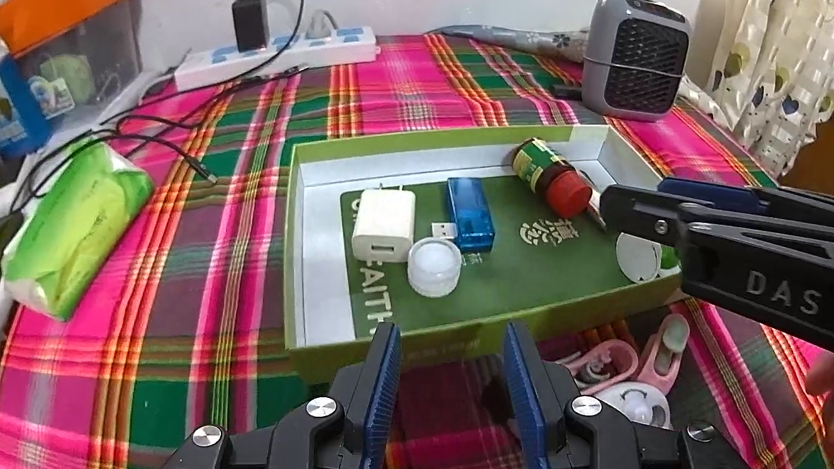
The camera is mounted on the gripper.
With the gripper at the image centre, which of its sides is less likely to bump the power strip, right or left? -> right
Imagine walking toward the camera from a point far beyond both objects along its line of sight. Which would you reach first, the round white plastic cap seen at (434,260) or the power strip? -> the power strip
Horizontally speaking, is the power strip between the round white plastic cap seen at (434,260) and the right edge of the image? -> no
